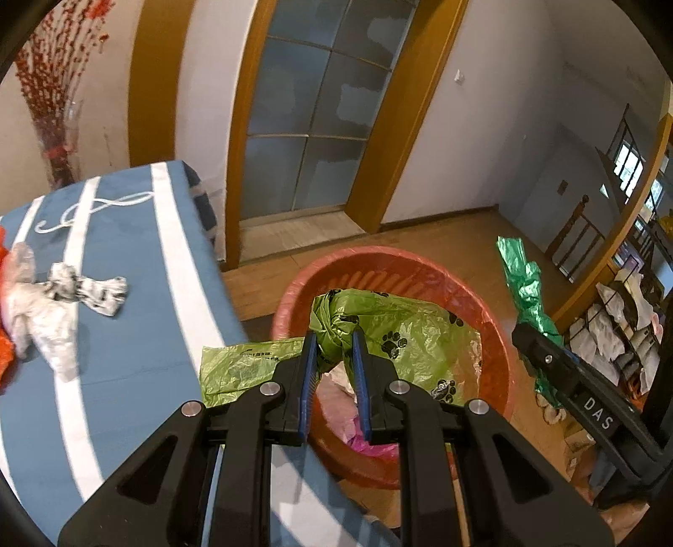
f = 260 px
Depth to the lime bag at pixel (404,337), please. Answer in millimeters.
133
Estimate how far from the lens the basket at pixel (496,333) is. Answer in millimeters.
272
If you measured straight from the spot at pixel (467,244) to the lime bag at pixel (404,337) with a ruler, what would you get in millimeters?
2272
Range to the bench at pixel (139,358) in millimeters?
141
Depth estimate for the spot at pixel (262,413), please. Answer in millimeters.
63
